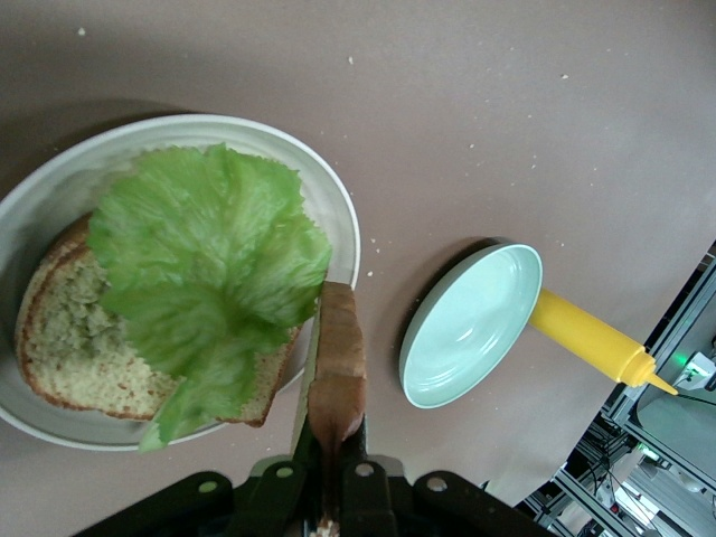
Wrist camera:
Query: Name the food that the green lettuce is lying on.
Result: A slice of bread
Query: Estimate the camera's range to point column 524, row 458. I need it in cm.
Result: Approximately 99.3 cm.
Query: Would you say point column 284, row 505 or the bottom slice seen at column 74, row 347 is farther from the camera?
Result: Farther: the bottom slice seen at column 74, row 347
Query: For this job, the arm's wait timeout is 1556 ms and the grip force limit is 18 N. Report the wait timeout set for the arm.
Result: 1556 ms
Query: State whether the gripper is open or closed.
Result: Closed
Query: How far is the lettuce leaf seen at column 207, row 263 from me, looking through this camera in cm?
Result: Its depth is about 21.6 cm.
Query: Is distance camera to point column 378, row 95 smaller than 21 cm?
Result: no
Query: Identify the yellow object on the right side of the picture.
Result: It is a yellow squeeze bottle with a pointed nozzle.
